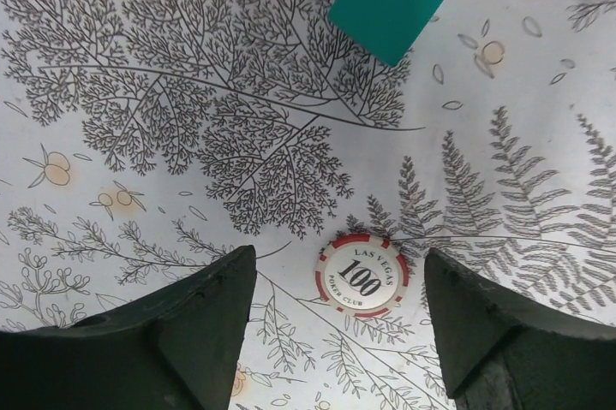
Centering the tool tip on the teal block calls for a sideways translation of 0.6 in right.
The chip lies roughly 0.7 in from the fingertips.
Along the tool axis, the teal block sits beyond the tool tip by 1.0 in.
